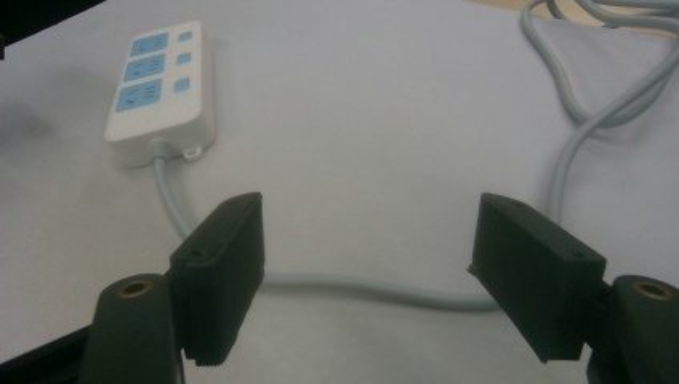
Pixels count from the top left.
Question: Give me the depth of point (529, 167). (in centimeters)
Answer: 21.9

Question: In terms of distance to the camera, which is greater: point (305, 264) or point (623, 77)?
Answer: point (623, 77)

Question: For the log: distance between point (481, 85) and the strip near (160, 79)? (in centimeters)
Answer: 25.7

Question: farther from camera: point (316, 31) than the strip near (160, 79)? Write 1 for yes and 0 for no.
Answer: 1

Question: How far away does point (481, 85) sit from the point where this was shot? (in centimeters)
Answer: 27.3

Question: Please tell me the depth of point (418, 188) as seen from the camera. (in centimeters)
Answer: 21.9

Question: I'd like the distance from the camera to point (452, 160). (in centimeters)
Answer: 22.9

